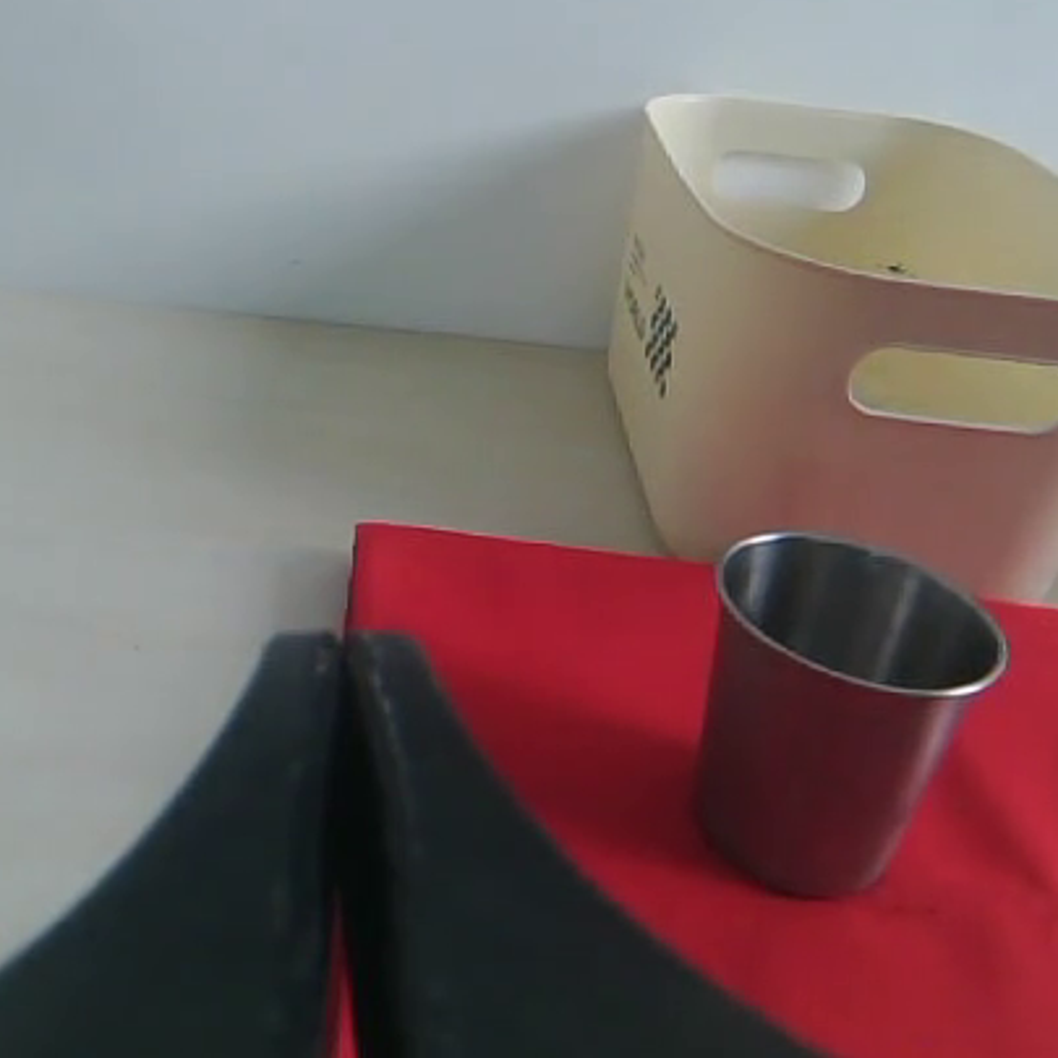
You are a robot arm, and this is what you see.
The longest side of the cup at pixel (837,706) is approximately 3.9 in.
